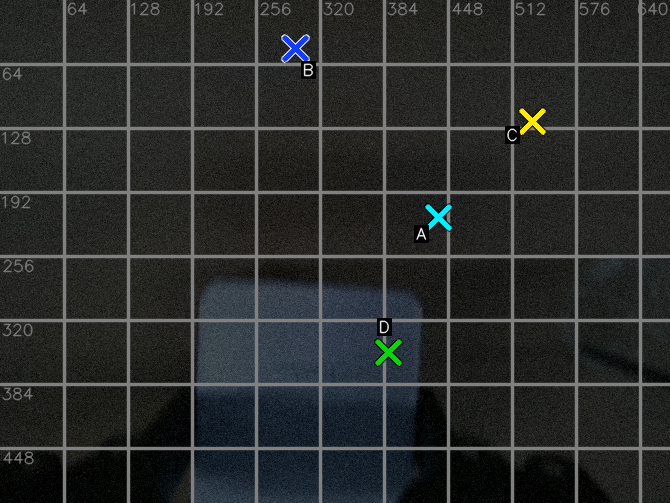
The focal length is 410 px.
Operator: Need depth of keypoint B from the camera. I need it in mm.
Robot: 161 mm
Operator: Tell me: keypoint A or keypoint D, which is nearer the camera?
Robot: keypoint D
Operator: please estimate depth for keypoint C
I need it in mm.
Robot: 183 mm
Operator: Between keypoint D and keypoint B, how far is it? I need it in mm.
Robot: 122 mm
